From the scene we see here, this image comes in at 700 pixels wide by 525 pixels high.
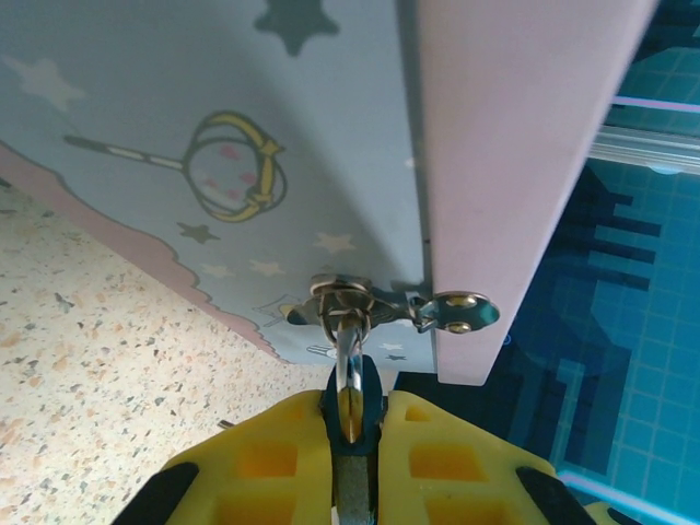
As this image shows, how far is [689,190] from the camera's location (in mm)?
635

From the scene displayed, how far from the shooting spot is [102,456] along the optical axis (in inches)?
5.31

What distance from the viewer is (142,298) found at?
13.4 centimetres

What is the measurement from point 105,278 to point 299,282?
0.232ft

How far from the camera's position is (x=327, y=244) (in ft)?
0.219

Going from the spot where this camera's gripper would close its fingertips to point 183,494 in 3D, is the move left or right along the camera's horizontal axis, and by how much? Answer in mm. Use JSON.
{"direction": "left", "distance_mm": 23}

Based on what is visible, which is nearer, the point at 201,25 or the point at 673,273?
the point at 201,25

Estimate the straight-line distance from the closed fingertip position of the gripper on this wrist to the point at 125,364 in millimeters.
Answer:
83

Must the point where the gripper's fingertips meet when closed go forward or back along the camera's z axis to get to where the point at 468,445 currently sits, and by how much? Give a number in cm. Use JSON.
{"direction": "back", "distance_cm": 2.4}

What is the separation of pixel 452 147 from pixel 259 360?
0.190 metres

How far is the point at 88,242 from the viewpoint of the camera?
0.111 meters

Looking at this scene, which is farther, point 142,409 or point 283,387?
point 283,387

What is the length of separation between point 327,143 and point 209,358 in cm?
15.0

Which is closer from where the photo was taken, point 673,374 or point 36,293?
point 36,293

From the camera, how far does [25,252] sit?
98 mm

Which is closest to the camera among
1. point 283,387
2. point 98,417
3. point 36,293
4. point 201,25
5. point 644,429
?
point 201,25

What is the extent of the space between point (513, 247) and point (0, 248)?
0.105m

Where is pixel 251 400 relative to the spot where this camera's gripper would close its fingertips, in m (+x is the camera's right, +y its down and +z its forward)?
(-0.052, 0.037, 0.126)

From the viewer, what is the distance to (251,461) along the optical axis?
2.77 inches

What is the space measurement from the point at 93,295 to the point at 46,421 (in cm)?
3.5

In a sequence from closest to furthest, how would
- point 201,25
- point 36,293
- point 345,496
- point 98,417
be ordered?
point 201,25 < point 345,496 < point 36,293 < point 98,417

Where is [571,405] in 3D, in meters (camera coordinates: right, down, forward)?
(0.315, 0.203, 0.599)

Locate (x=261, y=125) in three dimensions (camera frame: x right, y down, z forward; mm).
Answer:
(-9, -15, 45)

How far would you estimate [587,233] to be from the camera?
65.9 cm

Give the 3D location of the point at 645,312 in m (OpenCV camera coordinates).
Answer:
(0.427, 0.073, 0.608)

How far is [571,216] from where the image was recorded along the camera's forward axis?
0.673 metres

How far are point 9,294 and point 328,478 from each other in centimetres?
8.6
